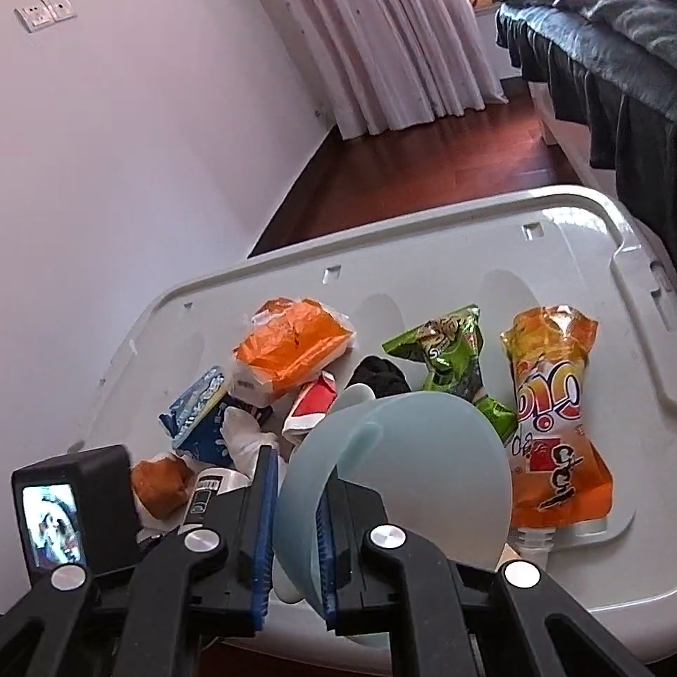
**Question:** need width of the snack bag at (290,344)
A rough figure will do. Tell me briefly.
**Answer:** That'd be about 69 mm.

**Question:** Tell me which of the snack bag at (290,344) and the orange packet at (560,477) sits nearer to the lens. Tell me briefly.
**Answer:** The orange packet is the nearer one.

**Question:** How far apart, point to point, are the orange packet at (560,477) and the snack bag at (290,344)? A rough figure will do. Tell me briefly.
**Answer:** Looks like 222 mm.

